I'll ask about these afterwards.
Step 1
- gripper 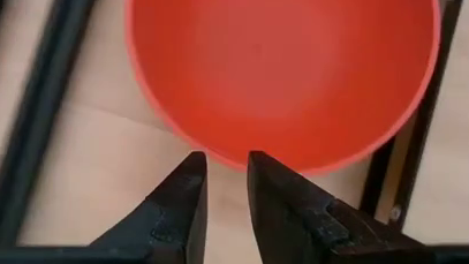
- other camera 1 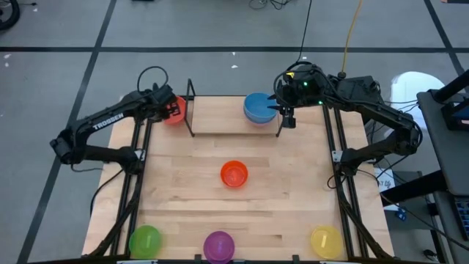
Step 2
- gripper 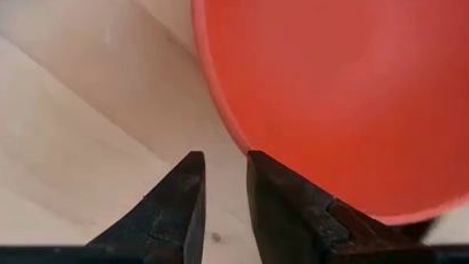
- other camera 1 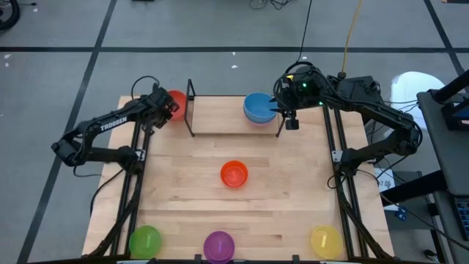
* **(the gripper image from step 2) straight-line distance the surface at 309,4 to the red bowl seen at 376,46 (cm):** 3.6
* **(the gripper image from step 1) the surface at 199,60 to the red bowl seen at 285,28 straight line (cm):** 5.3
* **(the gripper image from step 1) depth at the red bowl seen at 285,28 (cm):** 21.4
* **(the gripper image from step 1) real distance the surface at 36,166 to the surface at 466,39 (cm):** 25.2
